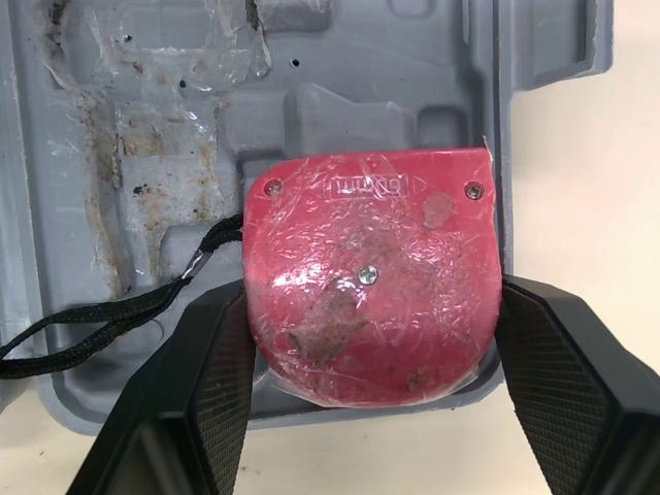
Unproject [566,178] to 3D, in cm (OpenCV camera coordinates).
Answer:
(7.8, -2.3, 13.4)

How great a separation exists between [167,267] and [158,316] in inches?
0.55

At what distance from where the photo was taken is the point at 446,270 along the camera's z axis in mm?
87

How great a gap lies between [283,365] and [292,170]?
4.3cm

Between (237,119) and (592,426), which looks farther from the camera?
(237,119)

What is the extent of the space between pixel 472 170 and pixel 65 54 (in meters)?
0.107

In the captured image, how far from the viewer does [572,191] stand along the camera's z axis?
5.28 inches

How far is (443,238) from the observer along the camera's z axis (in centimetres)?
8.8

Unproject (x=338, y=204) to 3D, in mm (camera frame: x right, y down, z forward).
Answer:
(1, -10, 89)

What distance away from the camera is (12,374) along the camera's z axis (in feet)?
0.317

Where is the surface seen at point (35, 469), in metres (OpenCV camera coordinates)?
(-0.088, 0.065, 0.118)

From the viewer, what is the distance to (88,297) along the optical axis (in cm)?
10.8

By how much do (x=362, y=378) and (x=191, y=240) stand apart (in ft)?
0.202

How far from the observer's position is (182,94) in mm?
110

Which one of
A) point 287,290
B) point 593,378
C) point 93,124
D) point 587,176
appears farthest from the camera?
point 587,176

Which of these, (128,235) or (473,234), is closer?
(473,234)

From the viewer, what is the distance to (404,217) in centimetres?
8.9

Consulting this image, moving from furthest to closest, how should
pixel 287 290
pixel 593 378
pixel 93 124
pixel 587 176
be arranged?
pixel 587 176 → pixel 93 124 → pixel 287 290 → pixel 593 378

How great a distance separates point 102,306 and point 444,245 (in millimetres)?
86

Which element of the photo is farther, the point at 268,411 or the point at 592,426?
the point at 268,411

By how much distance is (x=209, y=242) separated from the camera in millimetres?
111

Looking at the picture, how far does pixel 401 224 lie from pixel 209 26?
7.6 cm

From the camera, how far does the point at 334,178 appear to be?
3.56 inches
